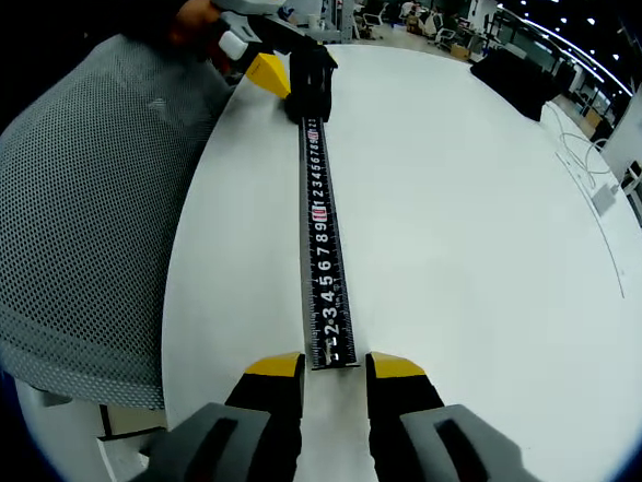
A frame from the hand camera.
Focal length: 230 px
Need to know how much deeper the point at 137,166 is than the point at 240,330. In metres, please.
0.025 m
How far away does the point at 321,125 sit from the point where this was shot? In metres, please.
0.221 m
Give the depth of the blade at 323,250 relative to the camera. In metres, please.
0.152 m
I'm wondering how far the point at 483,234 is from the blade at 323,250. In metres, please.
0.140 m
